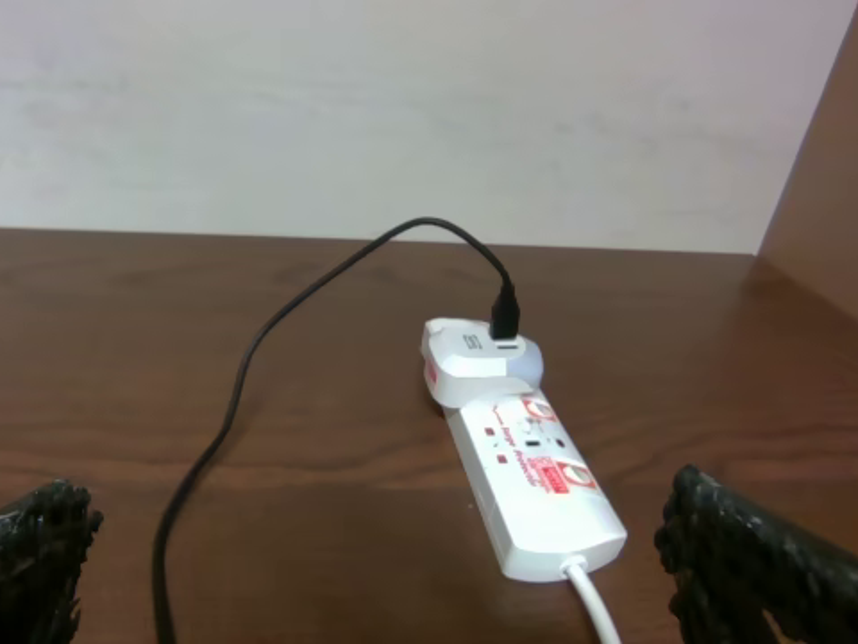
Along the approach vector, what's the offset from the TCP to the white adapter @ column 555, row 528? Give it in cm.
Something like 13.9cm.
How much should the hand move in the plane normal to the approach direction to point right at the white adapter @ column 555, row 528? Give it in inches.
The gripper should go 3.6in right and 5.3in down.
